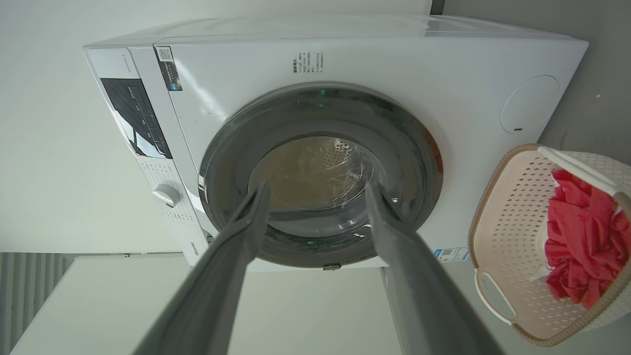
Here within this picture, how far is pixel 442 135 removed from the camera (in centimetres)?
46.2

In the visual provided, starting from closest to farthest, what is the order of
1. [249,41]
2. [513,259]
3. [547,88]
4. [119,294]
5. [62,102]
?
1. [249,41]
2. [547,88]
3. [513,259]
4. [62,102]
5. [119,294]

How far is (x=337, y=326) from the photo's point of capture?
49.04 inches

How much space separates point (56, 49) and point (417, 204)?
4.747 feet

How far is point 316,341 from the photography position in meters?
1.189

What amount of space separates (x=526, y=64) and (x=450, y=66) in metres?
0.135

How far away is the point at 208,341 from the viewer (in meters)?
0.058

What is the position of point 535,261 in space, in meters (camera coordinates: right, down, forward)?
(0.470, 0.184, 0.495)

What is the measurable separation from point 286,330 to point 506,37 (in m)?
1.394

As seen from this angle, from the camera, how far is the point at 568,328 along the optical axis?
315mm

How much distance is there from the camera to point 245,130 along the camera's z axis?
38.9 cm

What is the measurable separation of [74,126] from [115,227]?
0.790m

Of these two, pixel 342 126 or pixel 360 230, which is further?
pixel 360 230

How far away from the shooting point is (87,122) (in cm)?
115.0

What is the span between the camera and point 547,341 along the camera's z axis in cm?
33.8

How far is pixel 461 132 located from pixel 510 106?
0.308ft

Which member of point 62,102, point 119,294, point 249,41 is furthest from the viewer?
point 119,294

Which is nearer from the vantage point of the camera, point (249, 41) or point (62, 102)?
point (249, 41)

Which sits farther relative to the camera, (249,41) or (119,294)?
(119,294)

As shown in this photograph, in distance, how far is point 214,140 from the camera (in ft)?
1.307

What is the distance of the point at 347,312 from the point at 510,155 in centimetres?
118.1

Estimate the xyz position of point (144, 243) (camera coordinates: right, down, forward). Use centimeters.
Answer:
(-122.5, 50.2, 176.2)

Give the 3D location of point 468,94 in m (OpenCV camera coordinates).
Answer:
(0.270, -0.139, 0.418)
